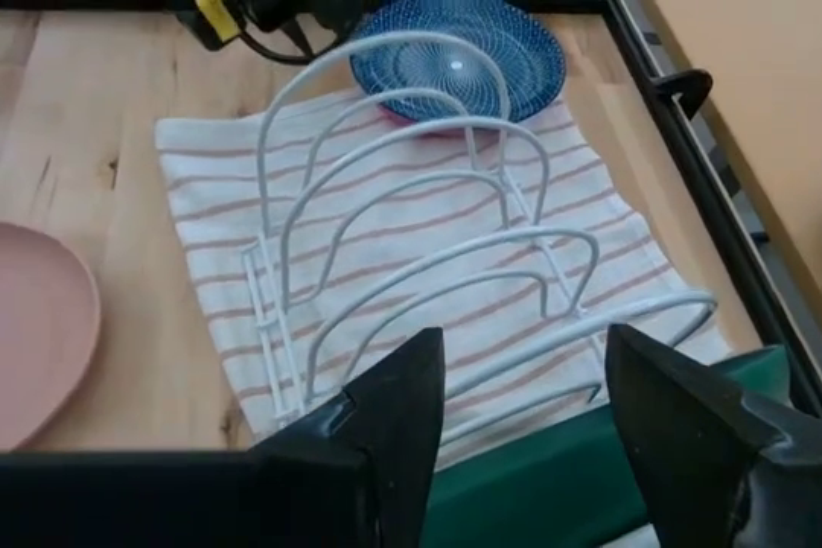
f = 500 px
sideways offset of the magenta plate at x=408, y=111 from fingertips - Left 3 inches
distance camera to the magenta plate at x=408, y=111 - 19 inches
